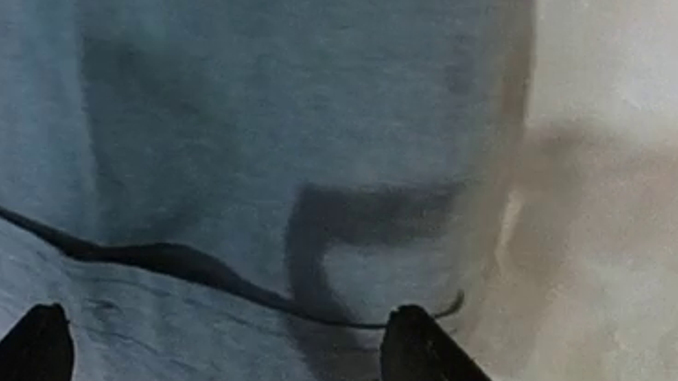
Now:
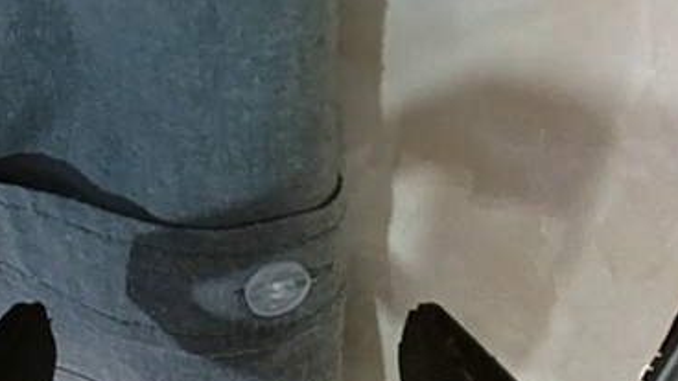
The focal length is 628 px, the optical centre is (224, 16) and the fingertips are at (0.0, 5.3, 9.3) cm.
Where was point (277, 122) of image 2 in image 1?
[436, 245]
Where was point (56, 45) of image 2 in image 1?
[220, 154]
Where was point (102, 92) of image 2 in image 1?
[259, 200]
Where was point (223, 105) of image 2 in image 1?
[396, 230]
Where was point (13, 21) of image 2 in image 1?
[180, 128]
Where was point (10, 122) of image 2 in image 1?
[159, 215]
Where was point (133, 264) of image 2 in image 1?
[284, 353]
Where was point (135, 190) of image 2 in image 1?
[290, 289]
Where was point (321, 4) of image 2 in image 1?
[488, 151]
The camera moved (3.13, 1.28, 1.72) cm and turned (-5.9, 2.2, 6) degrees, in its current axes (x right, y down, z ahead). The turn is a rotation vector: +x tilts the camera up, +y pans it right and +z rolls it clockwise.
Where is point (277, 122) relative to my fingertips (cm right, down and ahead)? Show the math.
Match in image 1: (436, 245)
Lens distortion: too large to triangulate
Depth by eye ≈ 9.7 cm
Right of the camera = (x − centre x) × depth / focal length = (277 − 224) × 9.7 / 628 = 0.8 cm
Down from the camera = (y − centre y) × depth / focal length = (122 − 16) × 9.7 / 628 = 1.6 cm
From the fingertips = (right, down, depth) − fingertips = (0.8, 1.6, 9.7) − (0.0, 5.3, 9.3) = (0.8, -3.7, 0.4) cm
Would closing now pinch that exact spot? no
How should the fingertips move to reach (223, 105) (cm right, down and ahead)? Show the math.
Match in image 1: (396, 230)
Lens distortion: too large to triangulate
Depth by eye ≈ 9.8 cm
Right of the camera = (x − centre x) × depth / focal length = (223 − 224) × 9.8 / 628 = 0.0 cm
Down from the camera = (y − centre y) × depth / focal length = (105 − 16) × 9.8 / 628 = 1.4 cm
From the fingertips = (right, down, depth) − fingertips = (0.0, 1.4, 9.8) − (0.0, 5.3, 9.3) = (0.0, -3.9, 0.5) cm
Would closing now pinch that exact spot? no
